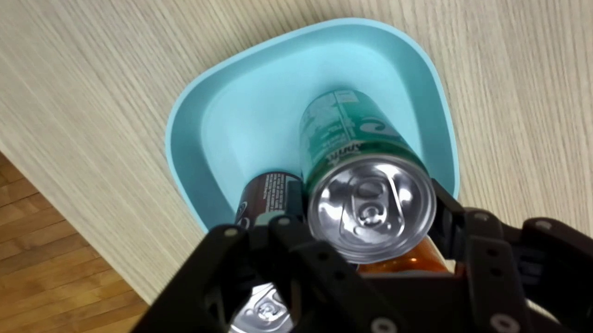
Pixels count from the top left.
Q: How distant is the green Sprite can at (338, 125) from pixel (154, 291)?
A: 9.4 inches
Q: How distant is pixel (318, 255) from pixel (133, 89)?
A: 7.6 inches
Q: How distant is pixel (26, 305) from pixel (123, 159)?
A: 57.3 inches
Q: How distant is pixel (401, 175) from pixel (221, 81)?
A: 5.4 inches
Q: Work out which of pixel (154, 291) and the green Sprite can at (338, 125) is closer to the camera.
A: the green Sprite can at (338, 125)
